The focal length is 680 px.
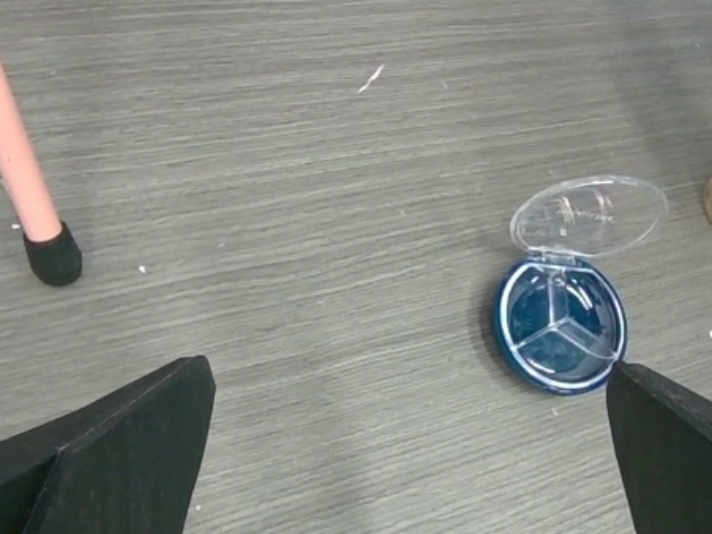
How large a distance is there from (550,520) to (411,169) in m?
0.19

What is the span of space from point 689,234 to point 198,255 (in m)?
0.28

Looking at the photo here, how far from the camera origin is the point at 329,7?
0.39 m

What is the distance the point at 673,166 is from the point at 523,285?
0.15 m

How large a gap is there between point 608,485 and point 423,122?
21.4cm

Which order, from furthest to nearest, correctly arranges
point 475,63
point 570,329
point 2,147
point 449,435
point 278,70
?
point 475,63
point 278,70
point 570,329
point 449,435
point 2,147

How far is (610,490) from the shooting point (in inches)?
12.92

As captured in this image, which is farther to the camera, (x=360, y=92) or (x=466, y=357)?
(x=360, y=92)

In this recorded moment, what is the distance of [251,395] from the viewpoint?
0.31m

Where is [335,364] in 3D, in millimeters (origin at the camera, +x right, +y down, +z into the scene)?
(-9, 46, 321)

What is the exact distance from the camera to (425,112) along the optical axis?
0.38 metres

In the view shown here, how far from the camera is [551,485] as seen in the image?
1.058 feet

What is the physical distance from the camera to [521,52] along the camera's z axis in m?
0.41

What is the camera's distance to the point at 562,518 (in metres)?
0.32

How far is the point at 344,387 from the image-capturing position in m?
0.32

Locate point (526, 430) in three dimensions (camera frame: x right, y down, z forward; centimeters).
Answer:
(8.5, 8.1, 32.9)

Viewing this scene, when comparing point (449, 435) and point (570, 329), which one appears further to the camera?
point (570, 329)

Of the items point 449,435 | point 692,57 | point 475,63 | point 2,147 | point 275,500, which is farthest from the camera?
point 692,57

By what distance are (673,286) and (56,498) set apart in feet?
1.19

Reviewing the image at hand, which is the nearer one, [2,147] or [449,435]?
[2,147]

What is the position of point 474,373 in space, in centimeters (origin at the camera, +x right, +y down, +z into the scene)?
(6.0, 5.3, 33.4)

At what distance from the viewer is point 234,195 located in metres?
0.34

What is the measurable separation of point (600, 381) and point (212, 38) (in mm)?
264
